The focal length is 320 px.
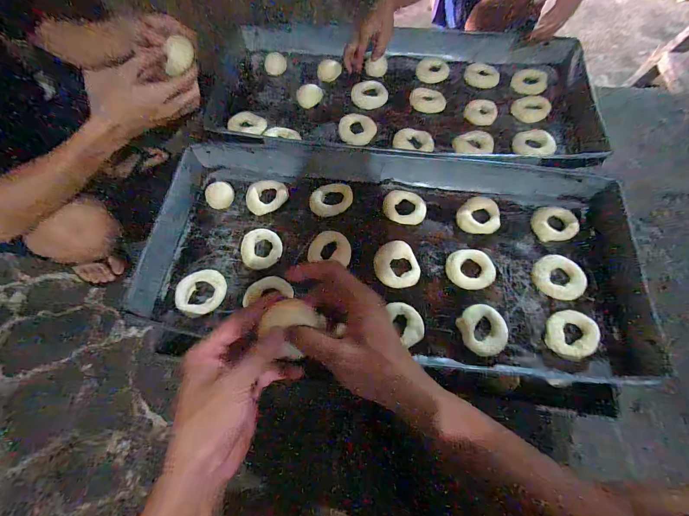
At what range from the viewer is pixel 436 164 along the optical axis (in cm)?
67.9

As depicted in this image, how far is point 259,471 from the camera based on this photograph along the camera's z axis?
0.273m

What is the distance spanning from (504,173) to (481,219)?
132 millimetres

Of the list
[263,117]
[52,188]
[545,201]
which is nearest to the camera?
[52,188]

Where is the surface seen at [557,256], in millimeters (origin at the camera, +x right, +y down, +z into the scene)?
(381, -2, 579)

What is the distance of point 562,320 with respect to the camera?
0.534 m

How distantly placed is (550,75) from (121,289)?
101.1cm

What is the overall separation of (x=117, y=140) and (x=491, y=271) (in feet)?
2.130

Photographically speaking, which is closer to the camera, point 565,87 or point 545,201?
point 545,201

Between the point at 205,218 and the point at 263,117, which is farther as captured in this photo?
the point at 263,117

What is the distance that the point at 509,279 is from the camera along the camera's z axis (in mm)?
575

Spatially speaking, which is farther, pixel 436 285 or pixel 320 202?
pixel 320 202

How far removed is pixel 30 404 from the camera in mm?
374

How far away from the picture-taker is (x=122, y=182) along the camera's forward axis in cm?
52.8

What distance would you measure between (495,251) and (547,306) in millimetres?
126

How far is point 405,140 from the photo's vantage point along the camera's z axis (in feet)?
2.301

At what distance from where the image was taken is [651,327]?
487 mm

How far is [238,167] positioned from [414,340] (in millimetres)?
490

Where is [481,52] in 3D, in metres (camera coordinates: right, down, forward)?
(0.356, -0.534, 0.837)

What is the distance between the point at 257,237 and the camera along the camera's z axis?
600 mm

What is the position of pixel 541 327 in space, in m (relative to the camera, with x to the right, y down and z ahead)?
(0.326, 0.115, 0.535)

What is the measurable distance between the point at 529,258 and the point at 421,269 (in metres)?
0.204

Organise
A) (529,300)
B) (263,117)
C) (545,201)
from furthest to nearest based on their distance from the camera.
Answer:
1. (263,117)
2. (545,201)
3. (529,300)
